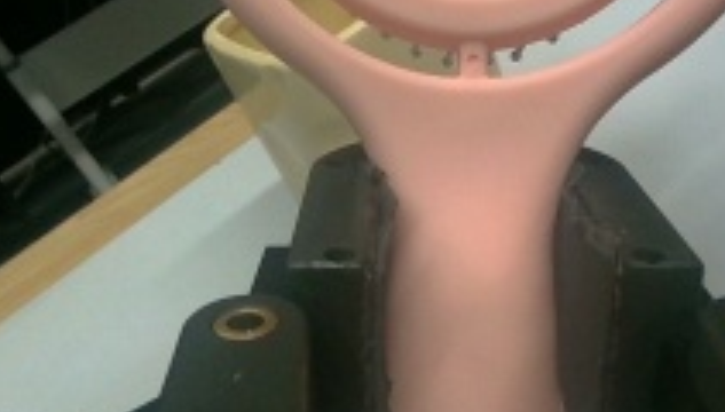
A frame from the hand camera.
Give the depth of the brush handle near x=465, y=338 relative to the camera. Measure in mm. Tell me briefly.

Looks like 92 mm.

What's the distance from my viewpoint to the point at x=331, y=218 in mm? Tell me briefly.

Approximately 85 mm.

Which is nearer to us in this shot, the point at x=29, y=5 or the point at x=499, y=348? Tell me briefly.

The point at x=499, y=348, I think.

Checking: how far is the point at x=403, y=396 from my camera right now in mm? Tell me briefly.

Approximately 94 mm.

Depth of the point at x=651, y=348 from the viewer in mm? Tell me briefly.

The point at x=651, y=348 sits about 76 mm away.

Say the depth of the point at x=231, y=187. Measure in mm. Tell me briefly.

The camera is 415 mm from the point at x=231, y=187.

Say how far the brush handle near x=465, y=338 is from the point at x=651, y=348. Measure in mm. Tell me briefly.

Just about 23 mm.

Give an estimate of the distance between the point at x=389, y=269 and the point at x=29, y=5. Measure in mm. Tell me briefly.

Straight line: 1688 mm.

